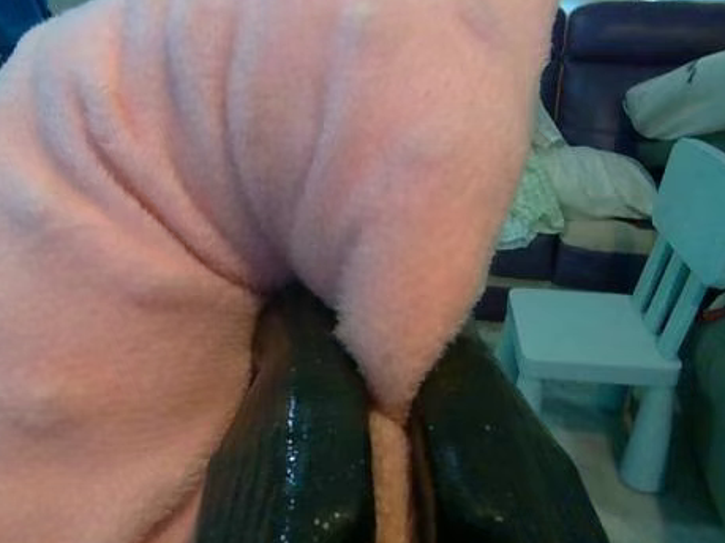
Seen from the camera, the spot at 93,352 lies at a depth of 8.1 cm.
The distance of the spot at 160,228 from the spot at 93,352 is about 1.9 cm.
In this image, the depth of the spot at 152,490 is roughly 7.9 cm.
